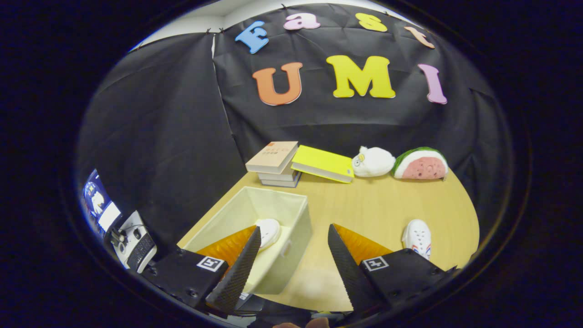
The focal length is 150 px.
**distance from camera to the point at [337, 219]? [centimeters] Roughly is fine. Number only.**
42

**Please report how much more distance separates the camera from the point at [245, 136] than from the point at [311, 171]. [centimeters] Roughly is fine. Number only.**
44

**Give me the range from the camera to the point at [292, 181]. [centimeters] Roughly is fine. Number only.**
60

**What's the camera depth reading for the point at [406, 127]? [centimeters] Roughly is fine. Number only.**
66

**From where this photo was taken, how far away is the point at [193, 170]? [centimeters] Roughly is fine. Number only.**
77

